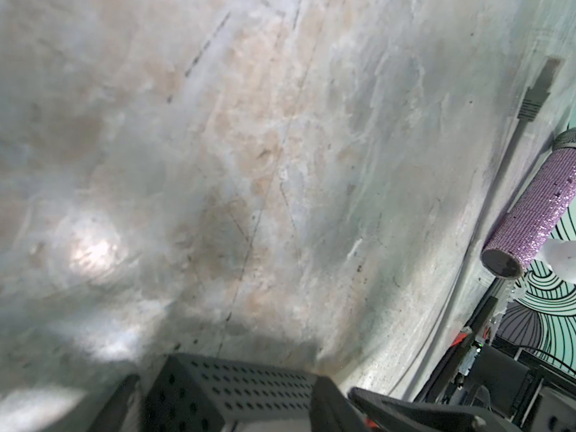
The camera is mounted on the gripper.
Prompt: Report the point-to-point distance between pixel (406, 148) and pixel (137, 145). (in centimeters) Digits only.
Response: 13.4

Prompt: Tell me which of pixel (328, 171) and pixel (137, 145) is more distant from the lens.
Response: pixel (328, 171)

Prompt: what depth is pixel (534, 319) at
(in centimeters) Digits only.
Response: 80.5

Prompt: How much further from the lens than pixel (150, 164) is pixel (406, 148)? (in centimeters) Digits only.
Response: 10.1

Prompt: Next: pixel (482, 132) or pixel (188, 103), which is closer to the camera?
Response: pixel (188, 103)

